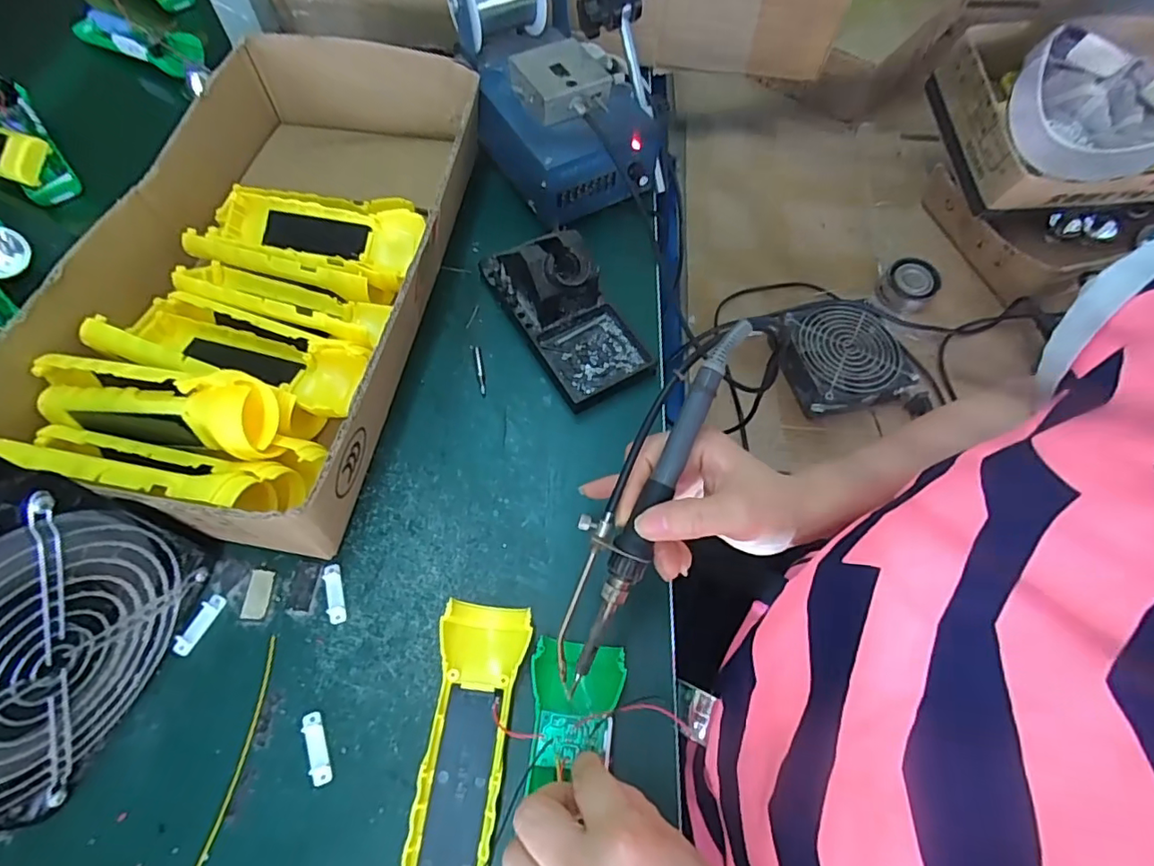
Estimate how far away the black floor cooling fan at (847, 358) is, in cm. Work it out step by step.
Opposite edges: (781, 367), (916, 368)
True span: about 15.3 cm
Span in the image = sqrt((916 - 781)^2 + (368 - 367)^2) = 135 px
Focal length: about 570 px
Depth = focal length * true span / span in the image = 570 * 15.3 / 135 = 64.6 cm
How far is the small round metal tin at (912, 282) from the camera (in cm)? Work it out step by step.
Opposite edges: (876, 285), (941, 285)
True span: about 8.1 cm
Span in the image = 941 - 876 = 65 px
Depth = focal length * true span / span in the image = 570 * 8.1 / 65 = 71.0 cm
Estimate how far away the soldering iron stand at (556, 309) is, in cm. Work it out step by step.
Opposite edges: (525, 242), (612, 392)
True span: about 13.1 cm
Span in the image = sqrt((612 - 525)^2 + (392 - 242)^2) = 173 px
Depth = focal length * true span / span in the image = 570 * 13.1 / 173 = 43.2 cm
